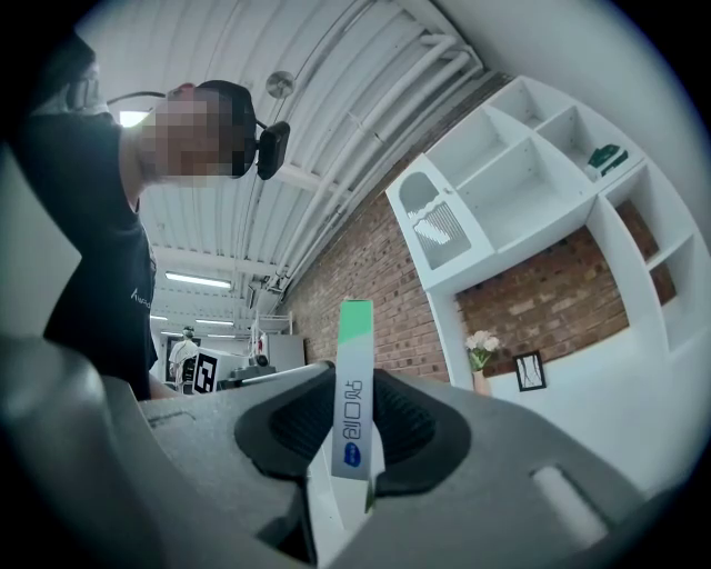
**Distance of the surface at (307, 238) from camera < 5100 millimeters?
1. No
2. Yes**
2.

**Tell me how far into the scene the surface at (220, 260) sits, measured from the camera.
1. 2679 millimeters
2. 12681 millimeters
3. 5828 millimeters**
1.

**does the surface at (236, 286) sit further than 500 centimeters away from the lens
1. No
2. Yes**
1.

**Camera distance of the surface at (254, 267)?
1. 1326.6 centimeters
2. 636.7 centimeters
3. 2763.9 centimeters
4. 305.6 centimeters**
4.

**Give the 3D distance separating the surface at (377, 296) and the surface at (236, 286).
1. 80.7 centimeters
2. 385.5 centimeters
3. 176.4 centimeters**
2.

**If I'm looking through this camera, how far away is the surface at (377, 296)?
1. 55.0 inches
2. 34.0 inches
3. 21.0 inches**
1.

